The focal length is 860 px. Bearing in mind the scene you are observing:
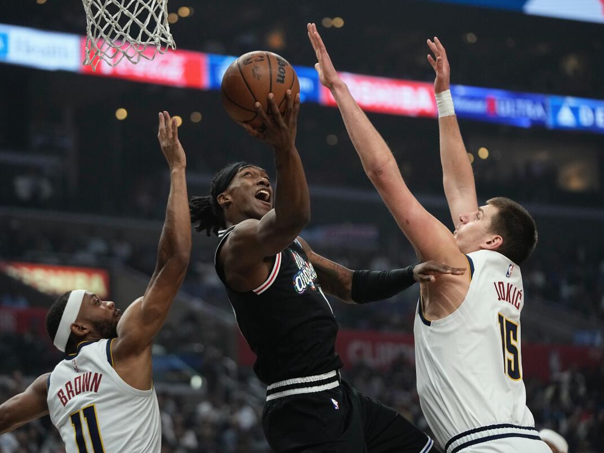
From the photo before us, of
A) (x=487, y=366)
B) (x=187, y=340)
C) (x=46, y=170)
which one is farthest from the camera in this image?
(x=46, y=170)

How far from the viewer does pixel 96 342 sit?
4298mm

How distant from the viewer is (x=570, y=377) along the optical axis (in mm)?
17917

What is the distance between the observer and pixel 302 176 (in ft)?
11.3

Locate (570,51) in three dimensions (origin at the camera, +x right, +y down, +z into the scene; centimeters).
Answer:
(854, -556, 2754)

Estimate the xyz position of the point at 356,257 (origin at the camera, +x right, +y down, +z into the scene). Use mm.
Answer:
(1548, 895, 24580)

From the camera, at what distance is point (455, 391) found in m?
3.72

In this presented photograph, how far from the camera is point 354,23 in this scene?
23.3 metres

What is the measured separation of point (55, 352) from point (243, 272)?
1114cm

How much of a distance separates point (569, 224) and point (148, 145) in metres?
14.3

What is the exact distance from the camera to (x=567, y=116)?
2408cm

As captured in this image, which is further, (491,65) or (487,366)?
(491,65)

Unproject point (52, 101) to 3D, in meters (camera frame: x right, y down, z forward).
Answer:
(-7.46, -3.74, 25.68)

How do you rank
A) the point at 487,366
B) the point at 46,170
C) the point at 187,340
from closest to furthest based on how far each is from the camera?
the point at 487,366 → the point at 187,340 → the point at 46,170

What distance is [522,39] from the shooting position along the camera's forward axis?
24440 mm

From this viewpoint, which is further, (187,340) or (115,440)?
(187,340)

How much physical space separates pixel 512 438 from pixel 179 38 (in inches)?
794

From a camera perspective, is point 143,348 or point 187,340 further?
point 187,340

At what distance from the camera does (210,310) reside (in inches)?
741

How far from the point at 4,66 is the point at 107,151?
374 centimetres

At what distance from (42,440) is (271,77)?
28.9 ft

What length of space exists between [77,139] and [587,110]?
14756mm

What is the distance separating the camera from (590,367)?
1938 cm
